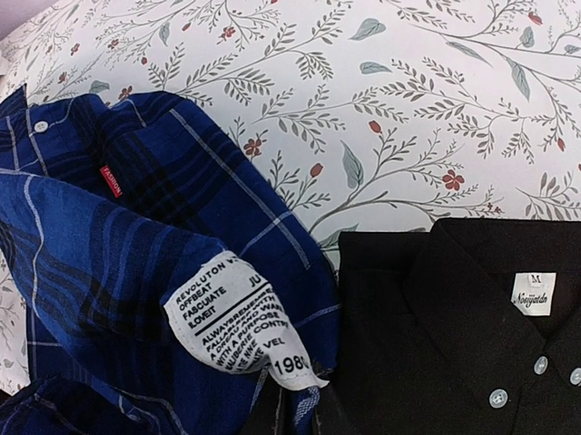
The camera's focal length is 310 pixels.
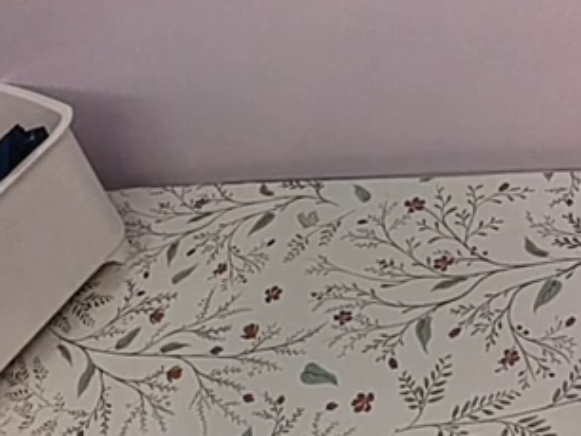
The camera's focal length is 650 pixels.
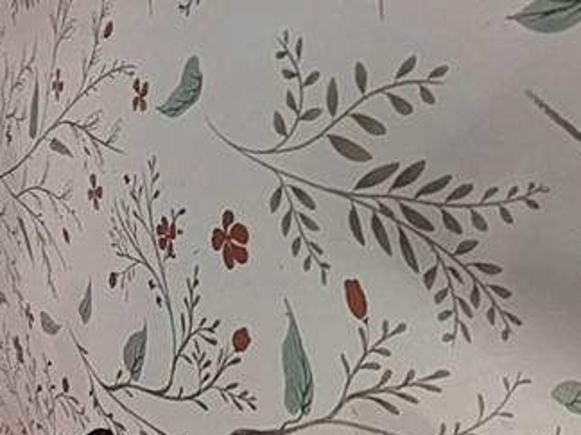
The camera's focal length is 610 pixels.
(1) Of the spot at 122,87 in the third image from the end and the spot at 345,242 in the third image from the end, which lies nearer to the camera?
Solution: The spot at 345,242 in the third image from the end
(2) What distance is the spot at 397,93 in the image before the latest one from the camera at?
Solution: About 54.7cm
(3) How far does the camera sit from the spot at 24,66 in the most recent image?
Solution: About 30.4cm
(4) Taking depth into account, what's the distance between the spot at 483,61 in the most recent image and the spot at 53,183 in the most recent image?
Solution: About 22.7cm
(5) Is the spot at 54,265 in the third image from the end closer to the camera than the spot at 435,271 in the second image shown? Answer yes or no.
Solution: Yes
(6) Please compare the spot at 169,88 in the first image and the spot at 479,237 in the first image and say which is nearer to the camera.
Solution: The spot at 479,237 in the first image
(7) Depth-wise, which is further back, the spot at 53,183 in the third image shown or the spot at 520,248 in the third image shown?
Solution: The spot at 53,183 in the third image shown
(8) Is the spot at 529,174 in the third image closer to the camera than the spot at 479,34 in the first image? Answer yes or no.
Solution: Yes
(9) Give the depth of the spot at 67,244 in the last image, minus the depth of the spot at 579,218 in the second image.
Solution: -20.7cm
